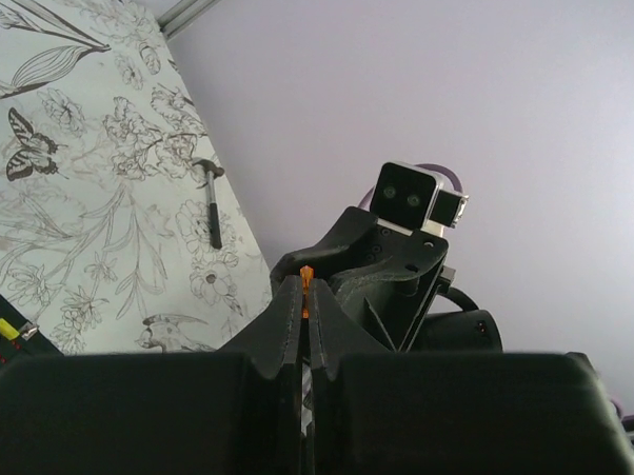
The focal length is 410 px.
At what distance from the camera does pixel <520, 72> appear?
I'd say 65.8 centimeters.
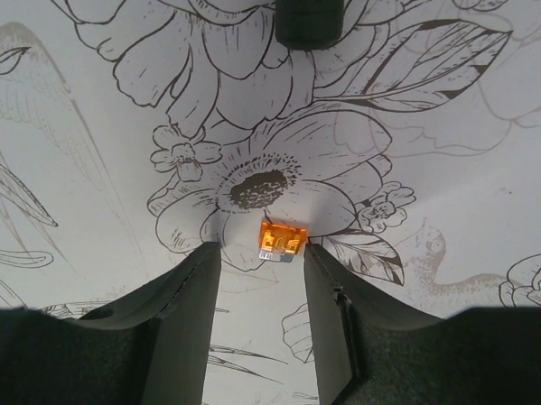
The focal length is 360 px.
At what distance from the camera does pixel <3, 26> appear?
I'd say 10.4 centimeters.
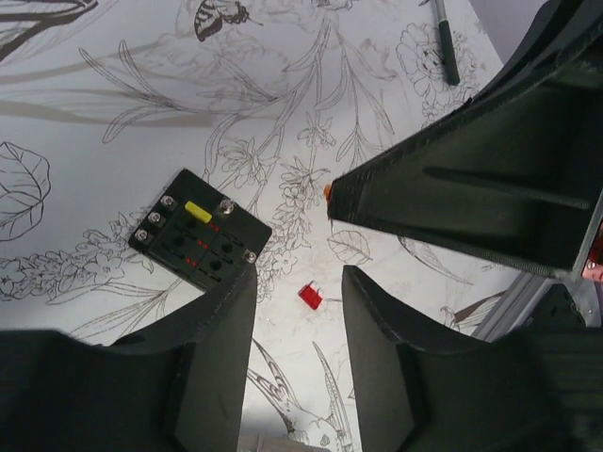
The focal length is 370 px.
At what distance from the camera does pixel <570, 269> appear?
I'd say 11.2 centimeters.
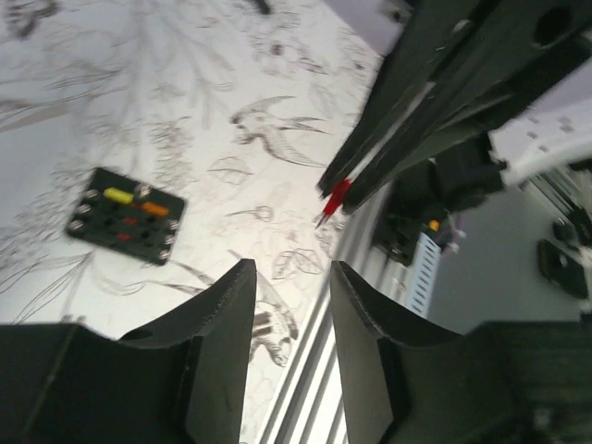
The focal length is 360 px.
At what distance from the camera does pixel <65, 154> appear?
I'd say 31.8 centimeters.
